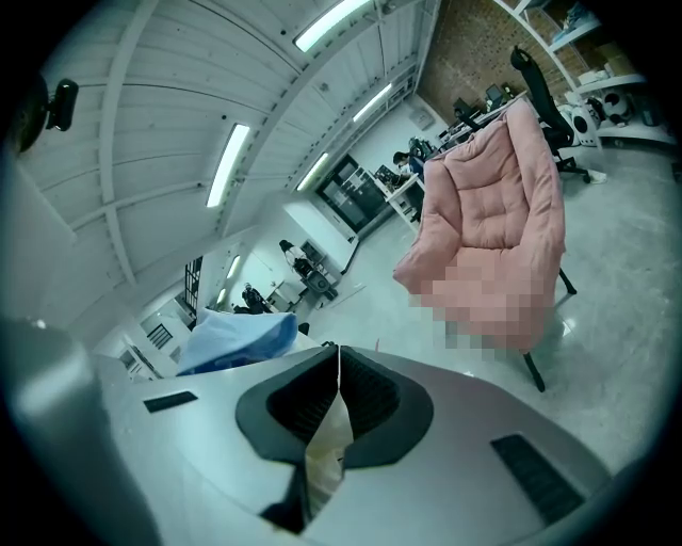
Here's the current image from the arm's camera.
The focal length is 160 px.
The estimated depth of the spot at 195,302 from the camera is 5.43 metres.
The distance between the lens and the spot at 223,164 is 1.44 metres.
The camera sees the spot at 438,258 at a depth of 0.68 metres.
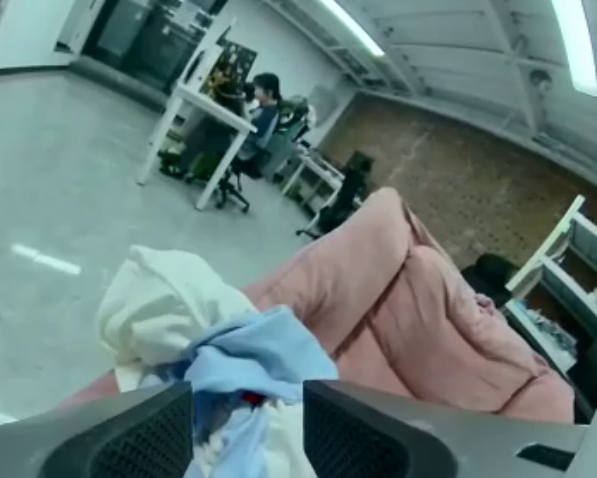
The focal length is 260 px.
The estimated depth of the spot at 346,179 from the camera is 2.89 metres.
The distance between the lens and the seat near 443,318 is 0.44 metres.
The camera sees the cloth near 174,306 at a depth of 0.17 metres.
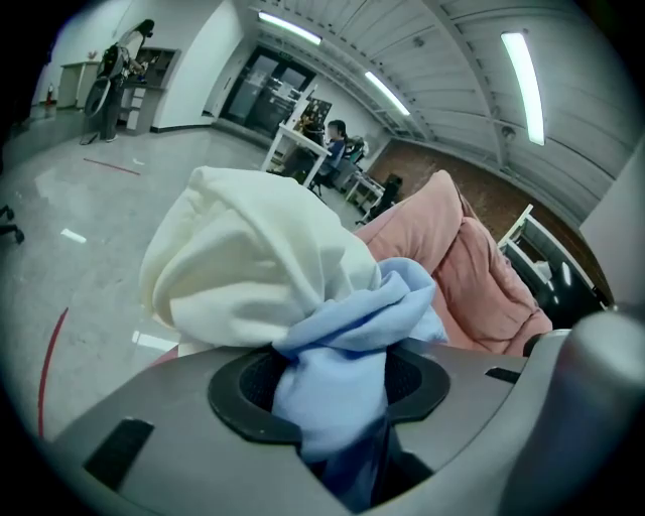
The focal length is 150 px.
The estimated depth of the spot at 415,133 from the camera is 3.13 metres.
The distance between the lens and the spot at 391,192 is 2.35 metres.
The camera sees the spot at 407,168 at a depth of 3.37 metres.
